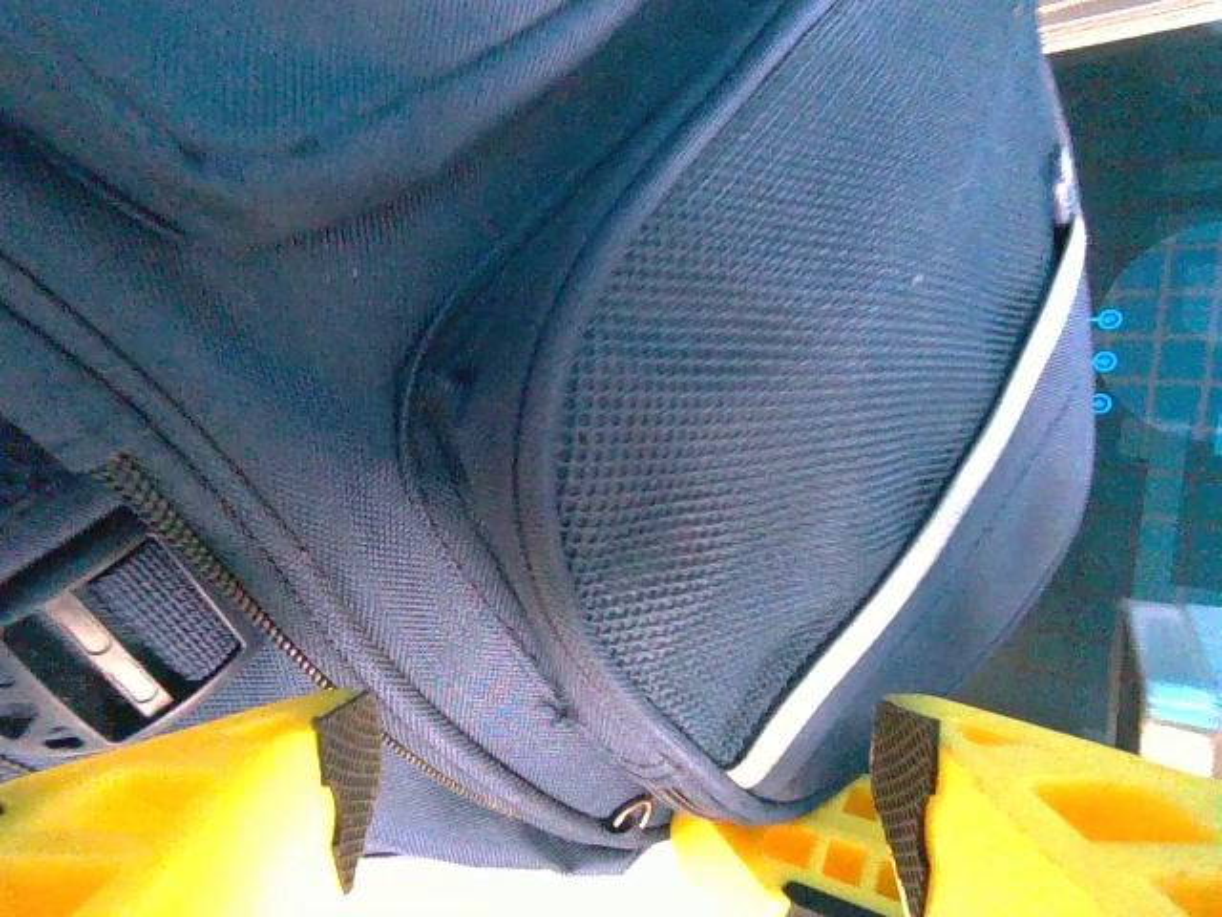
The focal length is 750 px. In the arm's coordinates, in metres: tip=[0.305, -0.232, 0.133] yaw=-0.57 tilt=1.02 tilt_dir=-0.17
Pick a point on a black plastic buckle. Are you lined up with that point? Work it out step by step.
Black plastic buckle: pixel (79, 692)
Going straight down, the gripper lands at: (412, 658)
Offset right in the picture ≈ -0.033 m
Offset up in the picture ≈ -0.004 m
Picture right, in the arm's axes = (cos(yaw), sin(yaw)) = (cos(-0.57), sin(-0.57)) = (0.842, -0.540)
Picture up, in the arm's axes = (-sin(yaw), cos(yaw)) = (0.540, 0.842)
Move = offset right * picture right + offset up * picture up = -0.033 * (0.842, -0.540) + (-0.004) * (0.540, 0.842) = (-0.030, 0.014) m
New position = tip + move = (0.305, -0.232) + (-0.030, 0.014) = (0.275, -0.218) m
Distance to move = sqrt((-0.030)^2 + 0.014^2) = 0.033 m
Lined up (within 0.02 m)? 0.033 >= 0.02, so no
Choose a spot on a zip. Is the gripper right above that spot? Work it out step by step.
Zip: pixel (125, 478)
Going straight down, the gripper lands at: (412, 658)
Offset right in the picture ≈ -0.034 m
Offset up in the picture ≈ 0.031 m
Picture right, in the arm's axes = (cos(yaw), sin(yaw)) = (cos(-0.57), sin(-0.57)) = (0.842, -0.540)
Picture up, in the arm's axes = (-sin(yaw), cos(yaw)) = (0.540, 0.842)
Move = offset right * picture right + offset up * picture up = -0.034 * (0.842, -0.540) + 0.031 * (0.540, 0.842) = (-0.012, 0.044) m
New position = tip + move = (0.305, -0.232) + (-0.012, 0.044) = (0.293, -0.188) m
Distance to move = sqrt((-0.012)^2 + 0.044^2) = 0.046 m
Lined up (within 0.02 m)? 0.046 >= 0.02, so no
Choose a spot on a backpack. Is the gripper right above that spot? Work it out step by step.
Backpack: pixel (583, 381)
Going straight down, the gripper lands at: (412, 658)
Offset right in the picture ≈ 0.004 m
Offset up in the picture ≈ 0.043 m
Picture right, in the arm's axes = (cos(yaw), sin(yaw)) = (cos(-0.57), sin(-0.57)) = (0.842, -0.540)
Picture up, in the arm's axes = (-sin(yaw), cos(yaw)) = (0.540, 0.842)
Move = offset right * picture right + offset up * picture up = 0.004 * (0.842, -0.540) + 0.043 * (0.540, 0.842) = (0.027, 0.034) m
New position = tip + move = (0.305, -0.232) + (0.027, 0.034) = (0.332, -0.198) m
Distance to move = sqrt(0.027^2 + 0.034^2) = 0.043 m
Lined up (within 0.02 m)? 0.043 >= 0.02, so no
